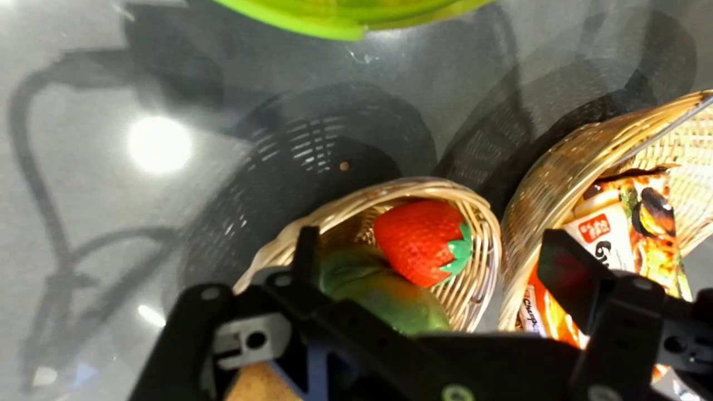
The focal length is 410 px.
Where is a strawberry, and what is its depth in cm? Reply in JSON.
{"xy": [421, 231], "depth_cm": 20.1}
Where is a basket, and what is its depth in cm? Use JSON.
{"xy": [345, 216], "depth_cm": 18.0}
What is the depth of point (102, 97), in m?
0.169
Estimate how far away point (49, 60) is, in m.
0.156
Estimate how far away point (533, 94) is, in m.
0.266
